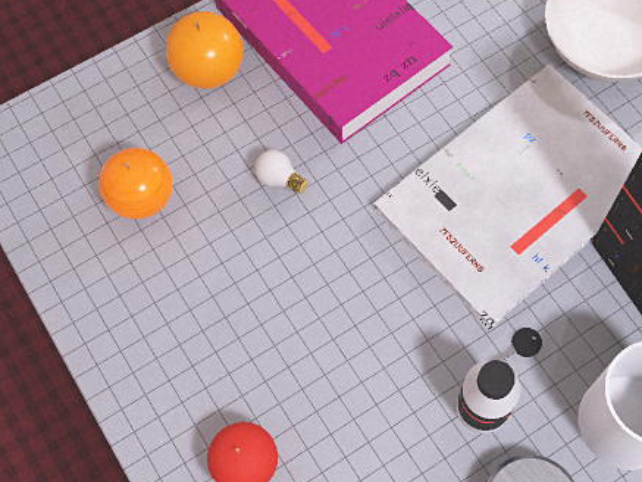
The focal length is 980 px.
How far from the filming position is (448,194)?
96.7 centimetres

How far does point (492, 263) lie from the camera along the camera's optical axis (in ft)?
3.08

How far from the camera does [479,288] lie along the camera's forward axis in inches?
36.54

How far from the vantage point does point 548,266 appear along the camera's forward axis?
93.3cm

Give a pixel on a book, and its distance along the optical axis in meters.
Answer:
(332, 28), 1.024 meters

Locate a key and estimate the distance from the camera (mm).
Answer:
(522,344), 918 mm

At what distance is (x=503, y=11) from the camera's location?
3.493ft

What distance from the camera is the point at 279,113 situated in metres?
1.03

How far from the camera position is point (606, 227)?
0.91 m

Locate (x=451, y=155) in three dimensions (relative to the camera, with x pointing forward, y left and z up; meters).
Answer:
(0.984, -0.132, 0.086)

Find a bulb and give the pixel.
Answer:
(278, 172)

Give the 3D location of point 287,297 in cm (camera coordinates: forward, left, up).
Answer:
(94.9, 3.2, -5.4)

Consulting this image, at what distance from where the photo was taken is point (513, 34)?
1052 mm
